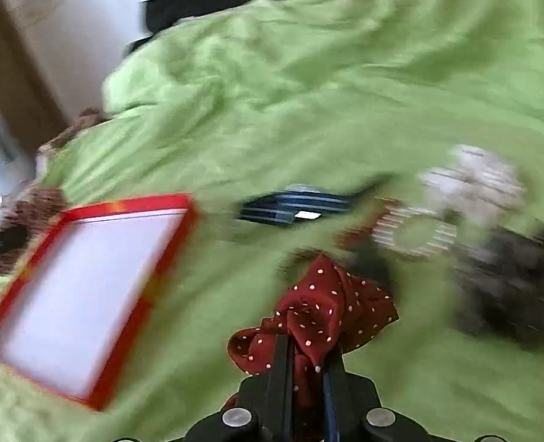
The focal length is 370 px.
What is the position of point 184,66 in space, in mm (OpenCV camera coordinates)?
(-181, -318, 687)

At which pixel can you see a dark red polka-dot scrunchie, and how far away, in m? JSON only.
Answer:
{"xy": [324, 309], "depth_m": 0.116}

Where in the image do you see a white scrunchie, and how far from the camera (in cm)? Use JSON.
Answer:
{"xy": [476, 183], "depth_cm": 28.4}

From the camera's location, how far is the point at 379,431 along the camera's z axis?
0.227 feet

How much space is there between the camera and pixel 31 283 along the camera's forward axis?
1.461 ft

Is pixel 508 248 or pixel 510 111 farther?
pixel 510 111

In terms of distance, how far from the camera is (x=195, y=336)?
0.297 meters

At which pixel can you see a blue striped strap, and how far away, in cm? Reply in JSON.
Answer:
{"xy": [296, 207], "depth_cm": 36.8}

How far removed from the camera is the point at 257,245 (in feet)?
1.168

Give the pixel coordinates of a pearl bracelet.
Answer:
[417,232]

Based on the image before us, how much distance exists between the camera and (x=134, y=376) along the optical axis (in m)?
0.283

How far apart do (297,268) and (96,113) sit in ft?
2.886

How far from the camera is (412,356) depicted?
0.725 ft

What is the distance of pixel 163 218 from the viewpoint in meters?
0.442

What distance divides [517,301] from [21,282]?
1.887 ft

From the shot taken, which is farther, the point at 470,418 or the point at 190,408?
the point at 190,408

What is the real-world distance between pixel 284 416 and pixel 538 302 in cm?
17.5

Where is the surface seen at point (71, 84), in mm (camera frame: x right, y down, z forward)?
(-777, -536, 1187)

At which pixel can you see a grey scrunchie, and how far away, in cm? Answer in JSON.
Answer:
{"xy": [514, 292], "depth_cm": 17.8}

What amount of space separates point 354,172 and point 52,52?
1321mm

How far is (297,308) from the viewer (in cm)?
12.1

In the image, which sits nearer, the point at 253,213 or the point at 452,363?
the point at 452,363
